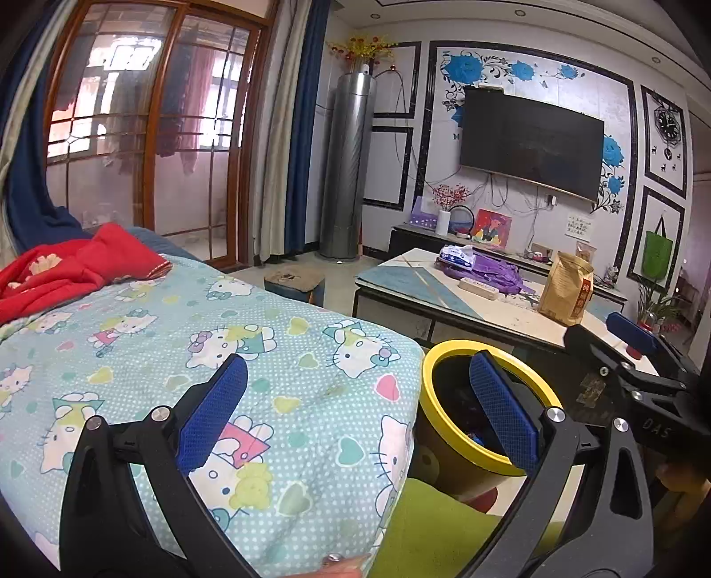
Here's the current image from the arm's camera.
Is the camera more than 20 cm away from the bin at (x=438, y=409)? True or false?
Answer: True
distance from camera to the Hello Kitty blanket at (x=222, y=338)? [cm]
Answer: About 33.3 cm
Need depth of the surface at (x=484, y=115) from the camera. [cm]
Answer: About 176.3 cm
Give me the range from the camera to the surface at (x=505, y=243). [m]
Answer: About 1.970 m
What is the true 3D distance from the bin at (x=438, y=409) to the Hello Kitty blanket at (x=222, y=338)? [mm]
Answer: About 290 mm
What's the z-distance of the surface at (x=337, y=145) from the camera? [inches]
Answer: About 87.4 in
